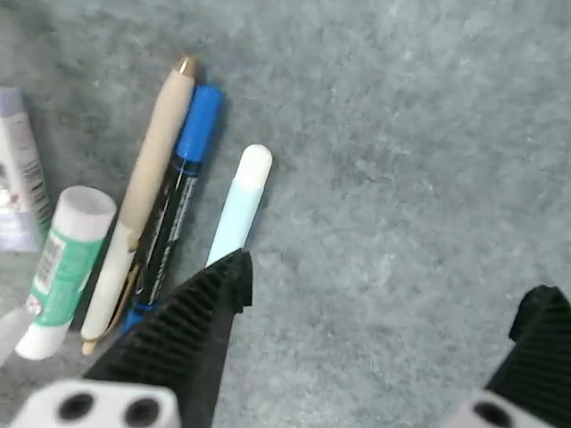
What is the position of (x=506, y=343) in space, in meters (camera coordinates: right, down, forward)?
(0.100, 0.059, 0.180)

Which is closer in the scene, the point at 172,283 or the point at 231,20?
the point at 231,20

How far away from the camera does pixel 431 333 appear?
0.180 metres

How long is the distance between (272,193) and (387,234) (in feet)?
0.158

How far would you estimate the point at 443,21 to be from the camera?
0.414 ft

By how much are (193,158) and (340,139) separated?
5.2cm

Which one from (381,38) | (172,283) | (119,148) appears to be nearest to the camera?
(381,38)

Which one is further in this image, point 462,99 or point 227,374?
point 227,374

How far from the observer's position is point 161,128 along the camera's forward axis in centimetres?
13.7

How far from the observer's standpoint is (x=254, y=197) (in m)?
0.147

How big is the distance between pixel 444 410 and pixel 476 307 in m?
0.064

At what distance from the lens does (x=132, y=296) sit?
0.564 ft

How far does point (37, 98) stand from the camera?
5.67 inches

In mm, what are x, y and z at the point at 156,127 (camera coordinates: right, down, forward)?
(-42, -28, 137)

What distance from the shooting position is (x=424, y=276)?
167 millimetres

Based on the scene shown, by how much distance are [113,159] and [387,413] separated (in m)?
0.175

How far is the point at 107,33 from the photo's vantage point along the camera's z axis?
0.133m

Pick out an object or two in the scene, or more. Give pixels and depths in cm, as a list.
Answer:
- pens [192, 152]: 14.0 cm
- table [401, 134]: 14.2 cm
